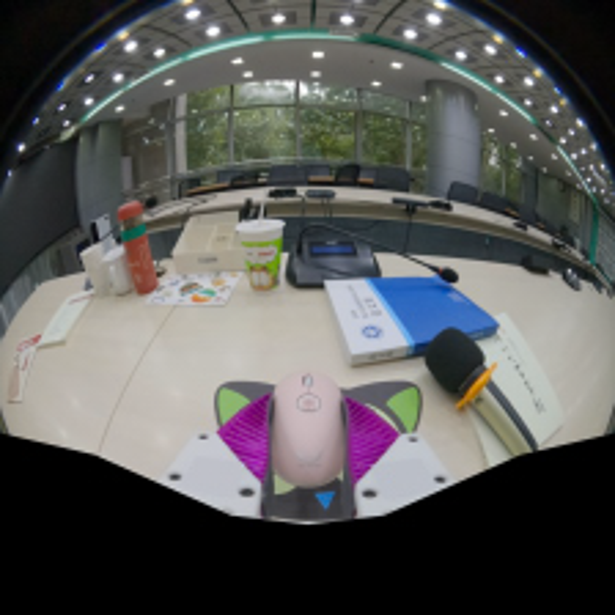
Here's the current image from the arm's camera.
> Find the pale pink mouse and give the pixel.
(306, 426)
> Give the pixel coordinates of any tabletop.
(193, 352)
> What's the distance from my viewpoint to the surface at (297, 119)?
147.9 inches
